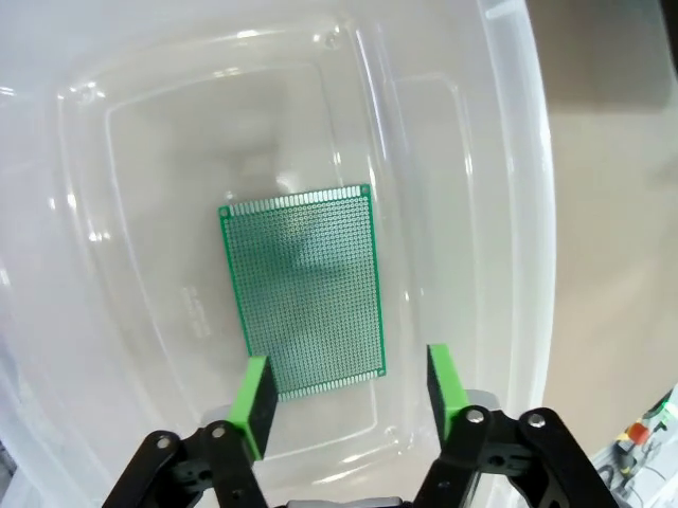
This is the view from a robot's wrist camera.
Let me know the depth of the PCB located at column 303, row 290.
About 212 mm.
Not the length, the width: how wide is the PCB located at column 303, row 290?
About 81 mm.
